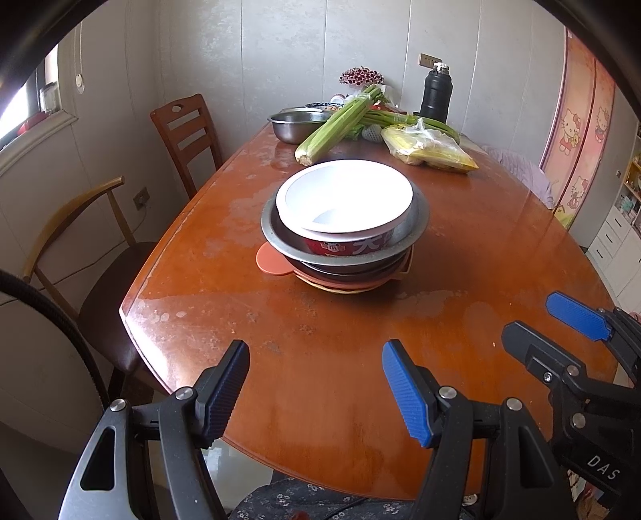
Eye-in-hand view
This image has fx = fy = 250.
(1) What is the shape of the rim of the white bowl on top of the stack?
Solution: Round
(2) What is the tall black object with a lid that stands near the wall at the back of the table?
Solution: A bottle
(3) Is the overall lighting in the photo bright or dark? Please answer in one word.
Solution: Bright
(4) depth from camera for the white-inside bowl at (349, 200)
Solution: Maybe 233 mm.
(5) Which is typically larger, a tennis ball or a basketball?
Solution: A basketball
(6) Which sits in front relative to the camera, the spot at (451, 195) or the steel bowl at (417, 224)?
Solution: The closer one is the steel bowl at (417, 224).
